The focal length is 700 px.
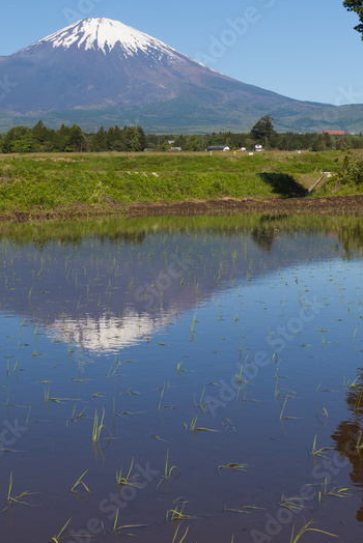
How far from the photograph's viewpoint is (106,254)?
22.3 meters

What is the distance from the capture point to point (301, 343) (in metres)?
12.2

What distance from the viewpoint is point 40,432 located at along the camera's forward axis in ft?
28.3

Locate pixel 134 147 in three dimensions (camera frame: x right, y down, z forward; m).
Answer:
(-4.65, -12.18, 67.97)

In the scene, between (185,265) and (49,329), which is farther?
(185,265)

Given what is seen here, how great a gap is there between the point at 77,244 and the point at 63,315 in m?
11.0

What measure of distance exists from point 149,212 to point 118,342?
2351cm

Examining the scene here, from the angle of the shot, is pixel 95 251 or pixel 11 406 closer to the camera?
pixel 11 406

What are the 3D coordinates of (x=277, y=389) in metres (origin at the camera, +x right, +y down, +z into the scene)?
(1.33, 1.61, 9.99)

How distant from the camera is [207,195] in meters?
40.6

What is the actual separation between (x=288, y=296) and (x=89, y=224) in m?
17.5

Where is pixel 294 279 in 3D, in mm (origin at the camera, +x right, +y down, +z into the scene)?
(2844, 175, 17890)

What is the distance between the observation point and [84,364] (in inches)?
442

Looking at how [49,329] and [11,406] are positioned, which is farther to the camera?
[49,329]

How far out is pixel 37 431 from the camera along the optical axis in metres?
8.65

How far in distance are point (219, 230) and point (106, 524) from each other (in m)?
22.6

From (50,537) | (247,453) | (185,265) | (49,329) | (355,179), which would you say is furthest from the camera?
(355,179)

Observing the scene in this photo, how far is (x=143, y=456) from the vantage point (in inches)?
312

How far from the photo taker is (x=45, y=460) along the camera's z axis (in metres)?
7.86

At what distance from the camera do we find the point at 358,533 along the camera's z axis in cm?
638

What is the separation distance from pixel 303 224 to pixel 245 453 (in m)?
23.0

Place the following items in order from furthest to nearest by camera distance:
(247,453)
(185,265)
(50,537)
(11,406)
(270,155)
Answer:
(270,155), (185,265), (11,406), (247,453), (50,537)

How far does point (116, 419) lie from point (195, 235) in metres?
18.3
